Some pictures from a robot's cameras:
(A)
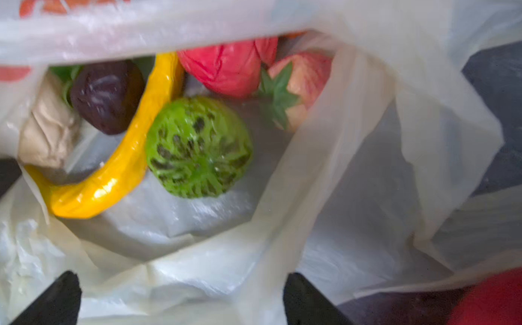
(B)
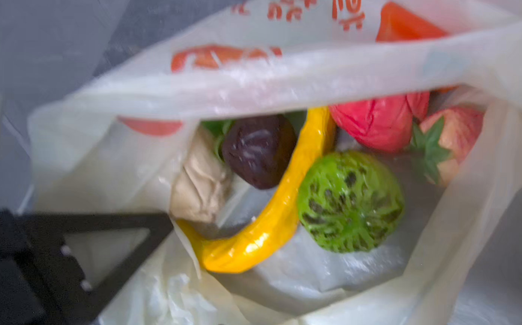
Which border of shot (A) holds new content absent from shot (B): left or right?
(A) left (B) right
B
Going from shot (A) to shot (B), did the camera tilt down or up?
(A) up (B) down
A
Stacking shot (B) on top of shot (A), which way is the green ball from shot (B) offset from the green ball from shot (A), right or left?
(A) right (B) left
A
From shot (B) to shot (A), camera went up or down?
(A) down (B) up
A
